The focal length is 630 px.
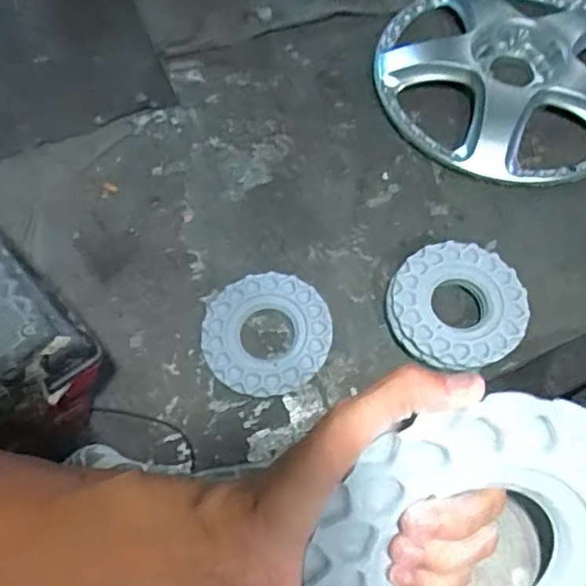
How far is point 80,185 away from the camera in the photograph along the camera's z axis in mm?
952

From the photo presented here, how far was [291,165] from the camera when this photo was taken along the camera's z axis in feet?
3.109

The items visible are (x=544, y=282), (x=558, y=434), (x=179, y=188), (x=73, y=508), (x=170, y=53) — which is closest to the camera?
(x=558, y=434)

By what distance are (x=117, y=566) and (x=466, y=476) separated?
6.59 inches

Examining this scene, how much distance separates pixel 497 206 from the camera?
909 millimetres

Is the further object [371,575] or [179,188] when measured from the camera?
[179,188]

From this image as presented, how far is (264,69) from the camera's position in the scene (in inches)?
41.05

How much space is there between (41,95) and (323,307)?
0.715m

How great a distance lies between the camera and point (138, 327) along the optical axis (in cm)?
84.4

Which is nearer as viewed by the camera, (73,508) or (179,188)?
(73,508)

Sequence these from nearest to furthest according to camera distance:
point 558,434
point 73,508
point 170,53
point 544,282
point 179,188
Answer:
point 558,434
point 73,508
point 544,282
point 179,188
point 170,53

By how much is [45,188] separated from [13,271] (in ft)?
1.163

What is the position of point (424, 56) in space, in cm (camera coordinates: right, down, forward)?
(21.0, -37.7, 98.7)

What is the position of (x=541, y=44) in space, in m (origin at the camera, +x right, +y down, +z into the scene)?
(0.397, -0.397, 0.981)

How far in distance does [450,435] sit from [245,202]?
0.698 meters

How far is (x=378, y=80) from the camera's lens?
978 millimetres

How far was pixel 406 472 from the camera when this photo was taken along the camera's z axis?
26.8cm

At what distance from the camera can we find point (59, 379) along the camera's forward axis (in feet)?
2.018

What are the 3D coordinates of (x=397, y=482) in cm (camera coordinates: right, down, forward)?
(4.5, 8.1, 26.9)

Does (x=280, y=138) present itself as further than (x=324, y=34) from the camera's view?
No

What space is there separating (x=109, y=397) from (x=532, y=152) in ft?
2.356

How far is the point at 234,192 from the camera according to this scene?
932 mm

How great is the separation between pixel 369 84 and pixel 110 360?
1.917 feet
